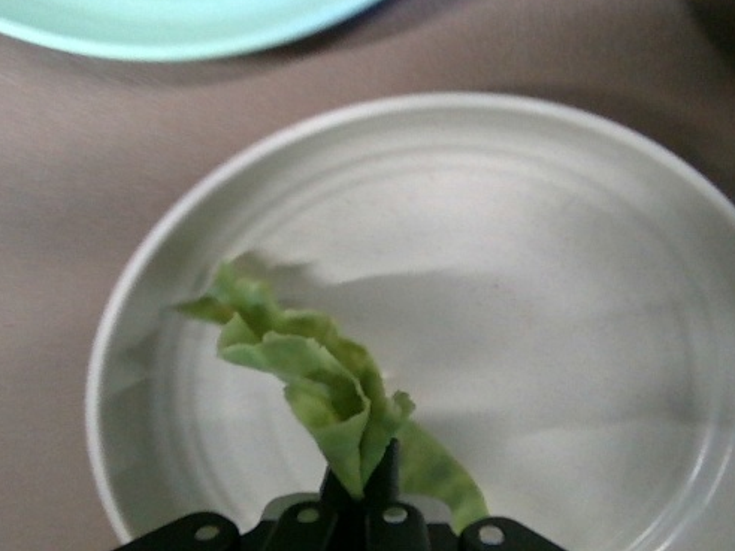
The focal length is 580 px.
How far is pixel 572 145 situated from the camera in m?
0.137

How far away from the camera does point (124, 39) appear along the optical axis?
128mm

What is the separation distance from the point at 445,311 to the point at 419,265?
16 millimetres

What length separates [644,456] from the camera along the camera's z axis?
17.8 cm

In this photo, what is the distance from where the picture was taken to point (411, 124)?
0.138 metres

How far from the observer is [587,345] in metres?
0.168

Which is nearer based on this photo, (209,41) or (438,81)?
(209,41)

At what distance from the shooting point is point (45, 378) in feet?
0.615

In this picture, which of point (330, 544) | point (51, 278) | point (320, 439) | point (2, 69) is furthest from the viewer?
point (51, 278)

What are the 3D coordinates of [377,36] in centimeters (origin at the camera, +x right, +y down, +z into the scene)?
(0.3, -6.1, 14.6)

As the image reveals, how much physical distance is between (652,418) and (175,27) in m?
0.169

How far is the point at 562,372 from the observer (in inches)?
6.75

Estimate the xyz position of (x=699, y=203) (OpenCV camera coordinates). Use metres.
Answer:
(0.079, -0.017, 0.132)

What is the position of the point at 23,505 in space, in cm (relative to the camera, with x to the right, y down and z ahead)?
(-11.8, 7.9, 20.6)

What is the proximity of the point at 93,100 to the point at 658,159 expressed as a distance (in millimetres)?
143

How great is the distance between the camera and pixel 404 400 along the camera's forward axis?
15.8 cm

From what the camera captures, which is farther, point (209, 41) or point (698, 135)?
point (698, 135)

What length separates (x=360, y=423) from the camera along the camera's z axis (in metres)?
0.135

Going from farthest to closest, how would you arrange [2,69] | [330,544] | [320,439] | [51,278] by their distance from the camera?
[51,278] → [2,69] → [320,439] → [330,544]

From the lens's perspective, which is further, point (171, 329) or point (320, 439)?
point (171, 329)

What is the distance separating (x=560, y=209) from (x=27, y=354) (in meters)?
0.166

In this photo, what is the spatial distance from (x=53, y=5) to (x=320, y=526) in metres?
0.125

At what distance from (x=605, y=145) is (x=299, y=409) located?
0.096 metres
